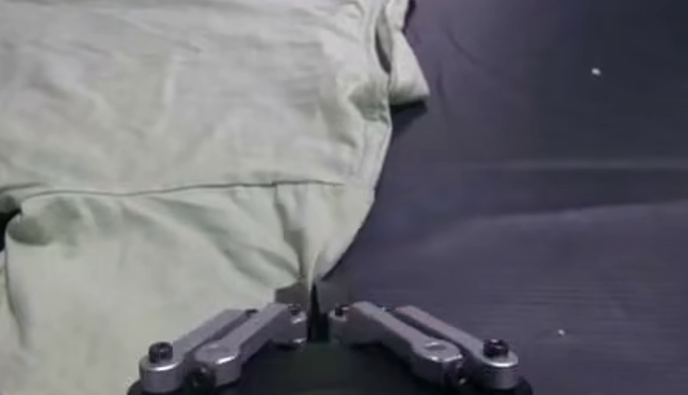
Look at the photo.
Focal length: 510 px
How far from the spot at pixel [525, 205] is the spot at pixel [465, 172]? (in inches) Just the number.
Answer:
1.4
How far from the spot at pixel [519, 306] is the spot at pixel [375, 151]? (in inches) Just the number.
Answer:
4.2
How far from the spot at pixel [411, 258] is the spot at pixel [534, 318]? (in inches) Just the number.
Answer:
2.2
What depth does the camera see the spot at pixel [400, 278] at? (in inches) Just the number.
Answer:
9.0
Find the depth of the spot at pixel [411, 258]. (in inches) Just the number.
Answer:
9.3
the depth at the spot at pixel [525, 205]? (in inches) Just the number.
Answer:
10.1
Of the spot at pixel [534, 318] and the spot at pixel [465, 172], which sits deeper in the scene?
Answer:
spot at pixel [465, 172]
